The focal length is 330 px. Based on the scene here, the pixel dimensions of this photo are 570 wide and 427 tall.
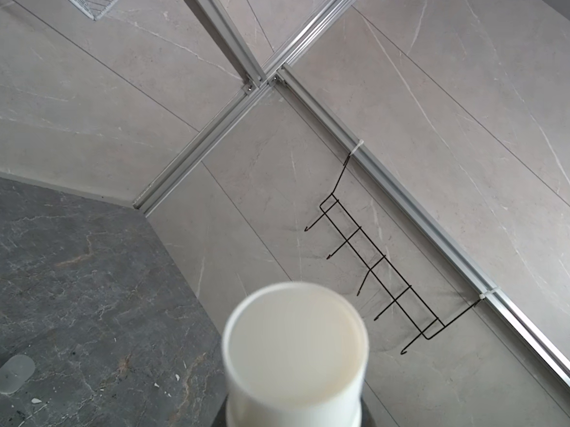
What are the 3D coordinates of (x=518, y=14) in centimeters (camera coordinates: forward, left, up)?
(67.3, -48.6, 38.6)

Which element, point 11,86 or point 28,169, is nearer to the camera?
point 11,86

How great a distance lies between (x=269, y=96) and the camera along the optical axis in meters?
0.81

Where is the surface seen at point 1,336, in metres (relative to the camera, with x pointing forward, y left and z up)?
(0.359, 0.306, -0.125)

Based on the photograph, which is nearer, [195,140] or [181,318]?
[181,318]

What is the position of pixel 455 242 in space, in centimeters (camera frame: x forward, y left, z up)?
(63.0, -33.7, -5.4)

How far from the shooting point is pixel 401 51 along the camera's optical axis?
73.6 centimetres

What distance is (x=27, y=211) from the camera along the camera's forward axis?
0.52m

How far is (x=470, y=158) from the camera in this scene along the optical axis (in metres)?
0.66

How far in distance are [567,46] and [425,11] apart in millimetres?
285

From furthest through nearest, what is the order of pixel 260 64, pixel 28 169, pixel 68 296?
pixel 260 64, pixel 28 169, pixel 68 296

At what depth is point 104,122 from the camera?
2.028 ft

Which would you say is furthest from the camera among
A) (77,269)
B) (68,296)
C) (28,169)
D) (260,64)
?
(260,64)

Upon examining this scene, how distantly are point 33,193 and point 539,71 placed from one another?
3.145 ft

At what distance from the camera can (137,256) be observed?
2.172ft

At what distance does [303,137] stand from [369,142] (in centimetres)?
15.4

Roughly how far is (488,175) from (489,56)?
0.782 feet

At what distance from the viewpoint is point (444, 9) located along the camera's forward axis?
2.364ft

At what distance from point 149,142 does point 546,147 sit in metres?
0.81

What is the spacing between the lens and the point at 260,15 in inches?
26.79

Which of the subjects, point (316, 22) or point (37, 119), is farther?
point (316, 22)

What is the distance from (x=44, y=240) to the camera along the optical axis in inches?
19.66

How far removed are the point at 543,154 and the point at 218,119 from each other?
70.1 centimetres
